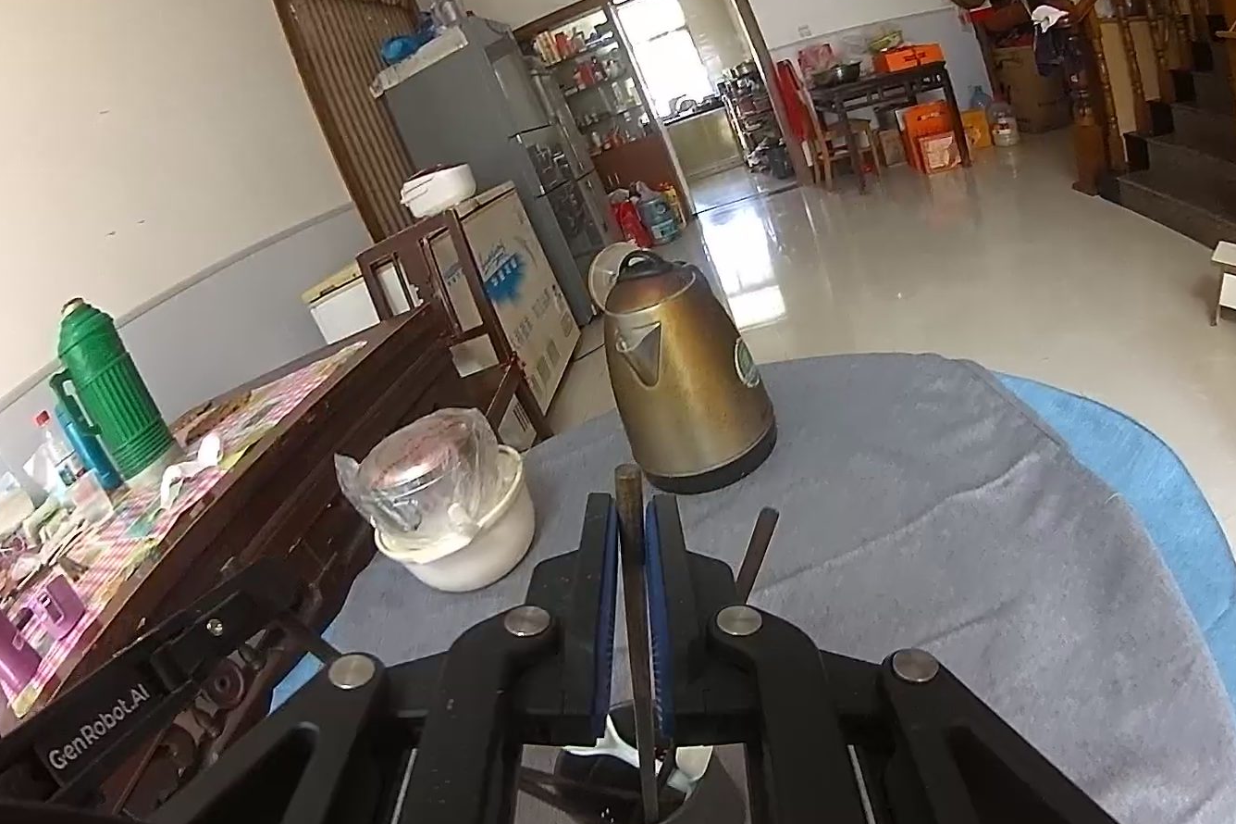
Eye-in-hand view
(1) what depth is the white bowl at pixel 432,193 at
Answer in feet. Leave out the unit.
Solution: 7.3
(2) The gold kettle at pixel 695,406 is how far from the camera, in feet? Leave out the unit.
Solution: 1.7
(3) Teleop here, how wide is the gold kettle at pixel 695,406 so I can set the jaws, in feet? Leave out the unit.
Solution: 0.4
